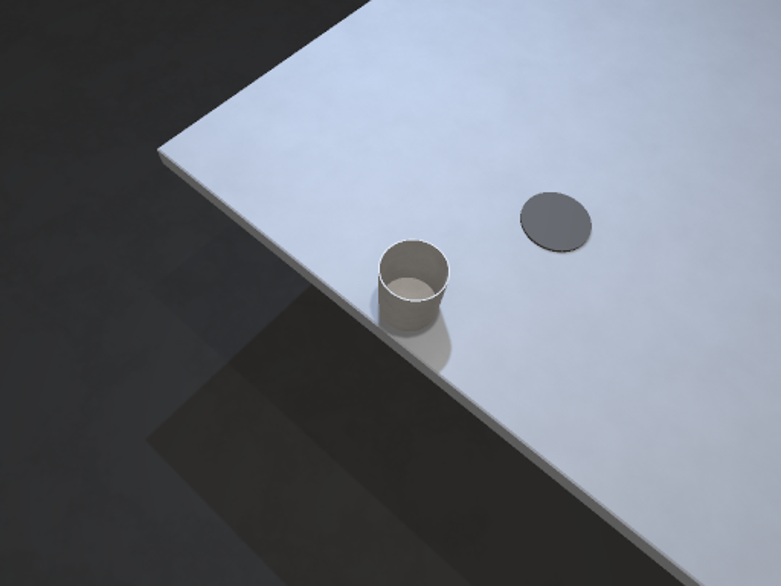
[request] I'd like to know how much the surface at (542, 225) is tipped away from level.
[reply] ~0 deg
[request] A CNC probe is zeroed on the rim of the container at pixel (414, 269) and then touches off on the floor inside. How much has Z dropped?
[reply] ~3 inches
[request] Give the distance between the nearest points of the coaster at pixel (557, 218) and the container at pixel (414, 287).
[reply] ~5 inches
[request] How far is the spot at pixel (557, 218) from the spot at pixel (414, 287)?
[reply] ~8 inches
